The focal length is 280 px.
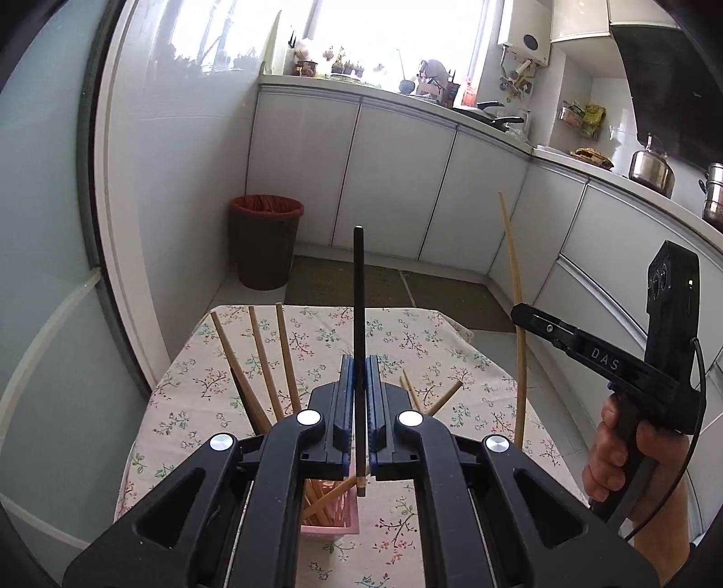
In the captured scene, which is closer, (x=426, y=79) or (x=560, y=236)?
(x=560, y=236)

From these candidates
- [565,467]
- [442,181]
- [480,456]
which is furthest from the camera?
[442,181]

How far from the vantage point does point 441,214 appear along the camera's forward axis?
3.803ft

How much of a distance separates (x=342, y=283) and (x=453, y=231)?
0.562 m

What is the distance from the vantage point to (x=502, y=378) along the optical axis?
0.473m

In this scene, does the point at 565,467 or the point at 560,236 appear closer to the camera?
the point at 565,467

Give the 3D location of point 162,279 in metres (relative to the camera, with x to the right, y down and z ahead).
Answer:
(-0.452, -0.038, 0.515)

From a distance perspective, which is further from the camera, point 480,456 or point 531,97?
point 531,97

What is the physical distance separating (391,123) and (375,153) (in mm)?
141

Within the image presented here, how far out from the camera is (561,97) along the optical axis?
981 mm

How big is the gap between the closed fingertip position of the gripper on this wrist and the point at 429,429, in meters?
0.060

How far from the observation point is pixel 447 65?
4.085 feet

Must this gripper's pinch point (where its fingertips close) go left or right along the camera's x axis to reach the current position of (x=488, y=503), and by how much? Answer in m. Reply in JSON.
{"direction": "right", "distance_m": 0.034}

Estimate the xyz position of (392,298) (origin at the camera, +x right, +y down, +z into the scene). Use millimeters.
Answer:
(126, 6, 1127)

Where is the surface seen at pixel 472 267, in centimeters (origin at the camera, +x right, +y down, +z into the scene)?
(56.1, -14.7, 132.8)

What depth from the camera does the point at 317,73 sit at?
1.203 meters

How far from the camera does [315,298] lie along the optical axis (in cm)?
101.5

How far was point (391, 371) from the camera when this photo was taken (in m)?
0.439

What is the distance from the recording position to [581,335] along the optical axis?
13.0cm

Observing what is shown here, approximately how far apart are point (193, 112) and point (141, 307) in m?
0.476

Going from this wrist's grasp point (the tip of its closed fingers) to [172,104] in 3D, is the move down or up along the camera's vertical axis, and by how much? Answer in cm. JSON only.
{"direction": "up", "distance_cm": 41.4}

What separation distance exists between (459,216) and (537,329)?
3.618 ft

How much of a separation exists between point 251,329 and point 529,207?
1206mm

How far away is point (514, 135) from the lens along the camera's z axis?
117.3 centimetres

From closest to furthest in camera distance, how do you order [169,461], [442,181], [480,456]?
[480,456], [169,461], [442,181]

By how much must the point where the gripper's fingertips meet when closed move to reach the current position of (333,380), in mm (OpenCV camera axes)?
(-41, 88, 269)

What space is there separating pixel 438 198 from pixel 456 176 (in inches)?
5.01
